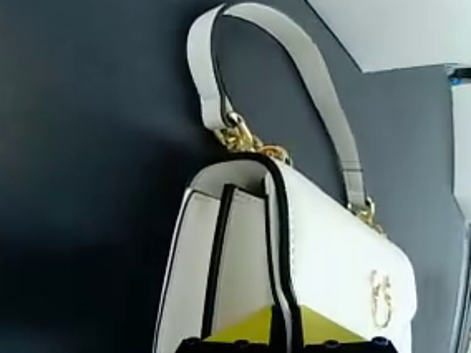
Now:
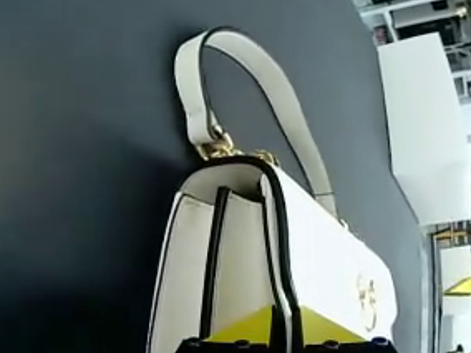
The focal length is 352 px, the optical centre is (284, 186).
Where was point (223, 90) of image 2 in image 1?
[397, 206]
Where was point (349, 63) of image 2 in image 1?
[437, 125]
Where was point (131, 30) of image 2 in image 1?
[376, 199]
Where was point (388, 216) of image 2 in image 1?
[447, 229]
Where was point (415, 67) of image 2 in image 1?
out of view
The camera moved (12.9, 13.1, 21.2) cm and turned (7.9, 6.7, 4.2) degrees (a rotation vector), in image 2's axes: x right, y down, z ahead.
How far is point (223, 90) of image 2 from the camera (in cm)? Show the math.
Same point in image 1: (397, 206)
Lens distortion: small
With the camera's turn undone = (397, 206) rotated by (-7.9, -6.7, -4.2) degrees = (357, 247)
Shift in y = 247 - 90 = 157 px
Pixels from centre = 247 - 186 = 61 px
Depth = (focal length * move down - pixels from centre * move ahead) / shift = (352 * 13.1 - 61 * 21.2) / 157 = (4611.2 - 1293.2) / 157 = 3318 / 157 = 21.1 cm
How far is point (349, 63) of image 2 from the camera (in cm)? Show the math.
Same point in image 1: (437, 125)
Lens distortion: too large to triangulate
Depth: about 48.7 cm
